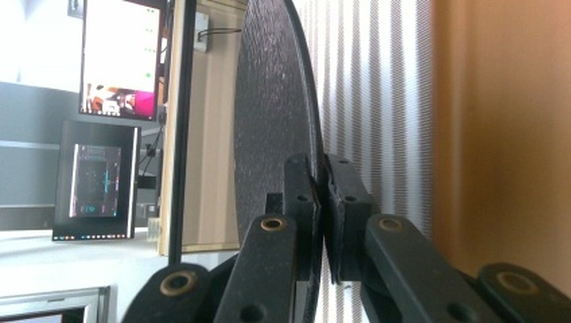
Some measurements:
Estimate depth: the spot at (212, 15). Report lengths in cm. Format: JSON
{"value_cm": 137.1}
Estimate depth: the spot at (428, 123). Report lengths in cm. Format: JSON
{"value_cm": 17.2}
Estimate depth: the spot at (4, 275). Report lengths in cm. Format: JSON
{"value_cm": 106.4}
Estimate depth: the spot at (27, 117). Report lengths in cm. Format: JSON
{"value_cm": 160.5}
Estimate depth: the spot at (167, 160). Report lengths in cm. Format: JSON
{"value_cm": 117.0}
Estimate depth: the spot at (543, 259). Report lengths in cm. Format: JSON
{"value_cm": 11.5}
